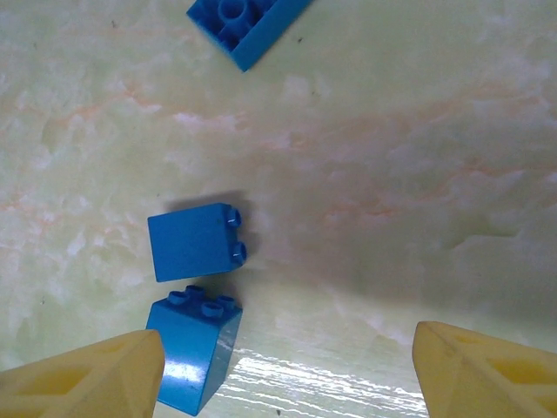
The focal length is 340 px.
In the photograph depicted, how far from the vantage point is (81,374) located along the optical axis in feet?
0.23

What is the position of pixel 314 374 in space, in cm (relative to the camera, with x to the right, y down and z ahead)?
(1.6, 7.8, 15.8)

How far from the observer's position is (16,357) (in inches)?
7.50

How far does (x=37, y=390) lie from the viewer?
0.07 meters

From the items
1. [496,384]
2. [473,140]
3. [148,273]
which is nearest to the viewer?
[496,384]

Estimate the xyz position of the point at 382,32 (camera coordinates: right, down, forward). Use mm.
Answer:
(48, -84, 160)

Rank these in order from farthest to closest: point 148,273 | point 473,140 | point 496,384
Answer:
point 148,273, point 473,140, point 496,384

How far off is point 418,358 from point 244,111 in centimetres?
13.3

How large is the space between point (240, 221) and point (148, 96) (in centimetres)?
8.7

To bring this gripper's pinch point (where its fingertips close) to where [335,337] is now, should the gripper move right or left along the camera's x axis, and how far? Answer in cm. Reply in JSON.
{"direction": "right", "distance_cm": 2.4}

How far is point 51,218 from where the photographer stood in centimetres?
19.0

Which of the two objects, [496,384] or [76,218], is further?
[76,218]

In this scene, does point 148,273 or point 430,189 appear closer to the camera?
point 430,189

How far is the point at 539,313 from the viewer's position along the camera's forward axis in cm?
14.2

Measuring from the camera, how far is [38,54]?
19.8 centimetres

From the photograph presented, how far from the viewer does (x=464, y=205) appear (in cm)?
14.9

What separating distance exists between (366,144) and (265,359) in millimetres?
113

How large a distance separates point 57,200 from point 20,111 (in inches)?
2.36

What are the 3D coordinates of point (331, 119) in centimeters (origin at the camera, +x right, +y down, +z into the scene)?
(2.4, -4.3, 16.3)

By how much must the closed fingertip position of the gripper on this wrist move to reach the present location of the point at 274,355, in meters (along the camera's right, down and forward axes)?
(-0.005, 0.034, 0.070)

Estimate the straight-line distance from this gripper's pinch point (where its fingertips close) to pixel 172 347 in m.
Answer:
0.07

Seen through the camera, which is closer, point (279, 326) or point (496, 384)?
point (496, 384)

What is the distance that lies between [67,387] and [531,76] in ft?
0.65

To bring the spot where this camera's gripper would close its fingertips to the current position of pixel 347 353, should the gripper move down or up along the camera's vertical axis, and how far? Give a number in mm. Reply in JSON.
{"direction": "down", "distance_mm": 30}

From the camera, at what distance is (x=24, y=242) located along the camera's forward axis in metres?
0.19

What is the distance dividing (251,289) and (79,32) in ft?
0.58

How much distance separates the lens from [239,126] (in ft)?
0.56
